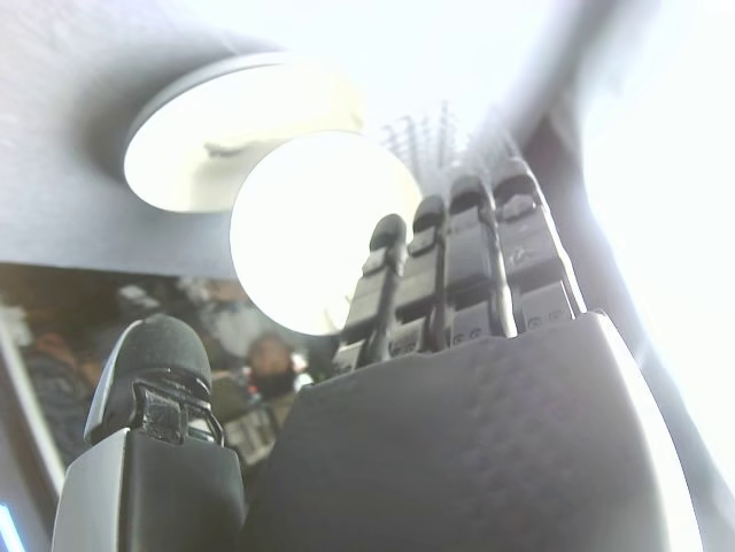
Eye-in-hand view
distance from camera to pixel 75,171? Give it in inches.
about 10.4 inches

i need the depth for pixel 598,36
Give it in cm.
about 41.4 centimeters

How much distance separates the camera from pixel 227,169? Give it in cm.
about 34.3 centimeters

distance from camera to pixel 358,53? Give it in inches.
about 11.2 inches

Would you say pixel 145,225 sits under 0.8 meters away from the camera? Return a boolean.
true

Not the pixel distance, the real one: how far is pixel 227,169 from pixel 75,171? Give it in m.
about 0.113 meters

